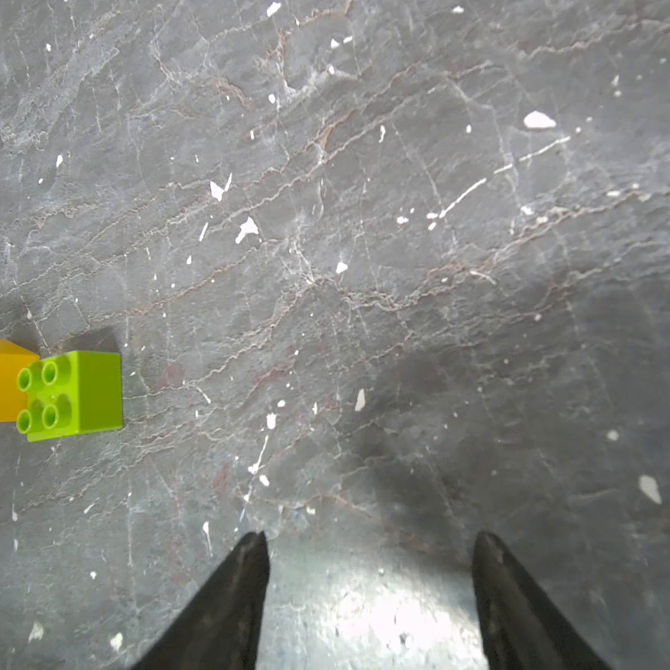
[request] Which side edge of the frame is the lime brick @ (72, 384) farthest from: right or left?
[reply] right
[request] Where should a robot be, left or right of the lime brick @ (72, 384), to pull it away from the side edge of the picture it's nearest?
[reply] right
